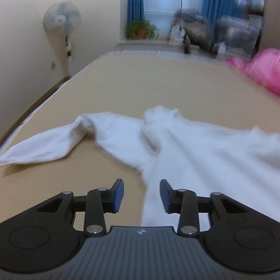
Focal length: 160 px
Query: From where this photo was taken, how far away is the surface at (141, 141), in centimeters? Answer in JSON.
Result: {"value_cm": 35}
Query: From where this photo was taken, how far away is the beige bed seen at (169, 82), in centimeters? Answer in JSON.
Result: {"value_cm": 69}
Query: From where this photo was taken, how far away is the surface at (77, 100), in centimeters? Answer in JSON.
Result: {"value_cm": 54}
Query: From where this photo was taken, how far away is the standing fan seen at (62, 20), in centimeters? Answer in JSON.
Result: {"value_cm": 121}
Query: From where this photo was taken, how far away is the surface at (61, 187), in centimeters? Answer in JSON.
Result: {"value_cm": 27}
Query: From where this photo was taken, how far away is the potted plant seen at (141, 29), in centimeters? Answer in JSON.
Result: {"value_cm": 185}
